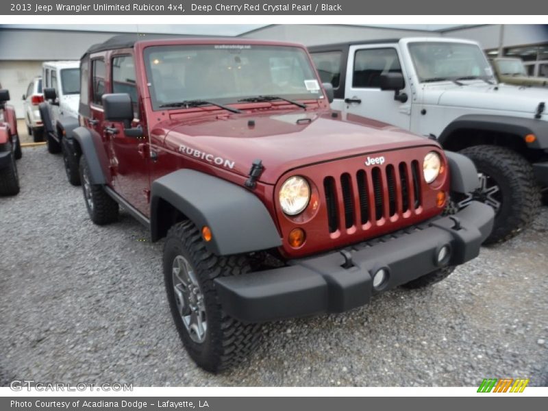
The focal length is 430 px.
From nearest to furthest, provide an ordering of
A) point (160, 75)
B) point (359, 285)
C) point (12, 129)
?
1. point (359, 285)
2. point (160, 75)
3. point (12, 129)

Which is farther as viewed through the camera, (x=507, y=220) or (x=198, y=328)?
(x=507, y=220)

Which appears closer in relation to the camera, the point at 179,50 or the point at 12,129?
the point at 179,50

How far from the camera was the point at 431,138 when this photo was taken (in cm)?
282

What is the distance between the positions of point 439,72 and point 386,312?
317cm

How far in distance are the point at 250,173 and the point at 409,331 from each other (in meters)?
1.61

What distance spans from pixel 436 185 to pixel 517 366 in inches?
45.4

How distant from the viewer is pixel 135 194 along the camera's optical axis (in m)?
3.62

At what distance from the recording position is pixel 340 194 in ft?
7.23

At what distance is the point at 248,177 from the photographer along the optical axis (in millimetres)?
2158

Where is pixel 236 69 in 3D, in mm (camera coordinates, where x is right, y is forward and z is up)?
(-293, 3361, 1066)

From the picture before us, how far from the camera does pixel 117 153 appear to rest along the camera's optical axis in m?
3.84

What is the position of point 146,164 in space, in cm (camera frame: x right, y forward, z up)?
(-95, 321, 31)

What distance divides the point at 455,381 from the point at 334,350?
2.31 ft

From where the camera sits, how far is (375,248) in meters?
2.28

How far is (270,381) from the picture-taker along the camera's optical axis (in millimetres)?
2473

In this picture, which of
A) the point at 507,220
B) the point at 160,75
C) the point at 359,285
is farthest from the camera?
the point at 507,220

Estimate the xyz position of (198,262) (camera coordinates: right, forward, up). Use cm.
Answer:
(-39, 222, -29)

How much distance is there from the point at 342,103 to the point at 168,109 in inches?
128

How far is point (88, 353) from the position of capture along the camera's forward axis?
2.75m

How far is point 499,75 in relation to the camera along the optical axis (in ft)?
20.4

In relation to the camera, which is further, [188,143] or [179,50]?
[179,50]

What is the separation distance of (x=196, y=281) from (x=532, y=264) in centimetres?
304
